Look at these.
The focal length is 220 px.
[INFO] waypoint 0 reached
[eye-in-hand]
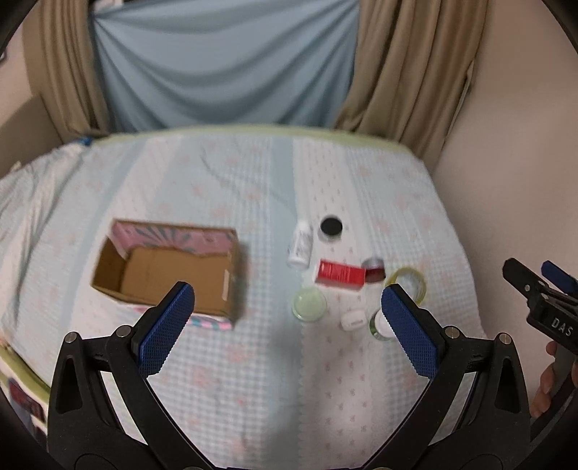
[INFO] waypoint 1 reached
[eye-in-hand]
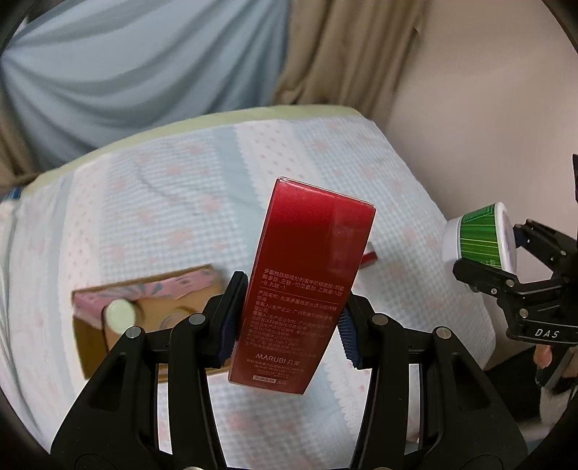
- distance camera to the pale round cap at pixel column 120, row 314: 31.2 cm.
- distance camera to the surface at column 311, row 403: 31.5 cm.
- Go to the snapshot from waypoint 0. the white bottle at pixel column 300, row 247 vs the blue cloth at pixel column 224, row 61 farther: The blue cloth.
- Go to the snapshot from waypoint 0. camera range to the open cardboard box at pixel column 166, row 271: 45.6 cm.
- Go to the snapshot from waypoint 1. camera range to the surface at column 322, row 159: 62.6 cm.
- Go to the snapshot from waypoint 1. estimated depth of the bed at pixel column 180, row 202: 50.3 cm.
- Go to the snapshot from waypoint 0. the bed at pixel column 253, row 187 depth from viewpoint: 64.2 cm.
